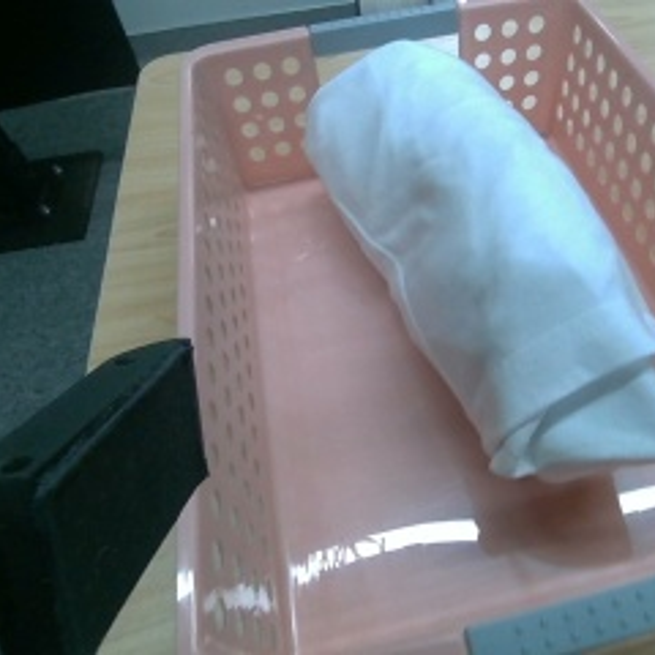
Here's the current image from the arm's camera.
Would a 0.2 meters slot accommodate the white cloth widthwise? Yep
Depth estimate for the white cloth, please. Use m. About 0.217 meters
